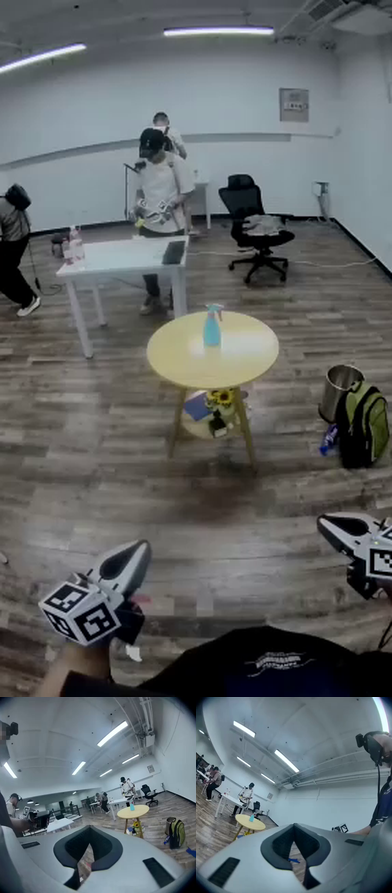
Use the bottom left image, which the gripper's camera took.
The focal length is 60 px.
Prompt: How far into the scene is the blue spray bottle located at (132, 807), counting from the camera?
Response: It's about 111.8 centimeters away.

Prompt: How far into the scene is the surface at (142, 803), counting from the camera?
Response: It's about 341.6 centimeters away.

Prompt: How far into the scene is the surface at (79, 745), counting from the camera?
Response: It's about 241.1 centimeters away.

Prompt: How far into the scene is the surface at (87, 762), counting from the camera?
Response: It's about 408.3 centimeters away.

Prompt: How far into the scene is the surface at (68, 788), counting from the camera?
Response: It's about 428.6 centimeters away.

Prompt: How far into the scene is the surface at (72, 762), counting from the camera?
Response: It's about 352.8 centimeters away.

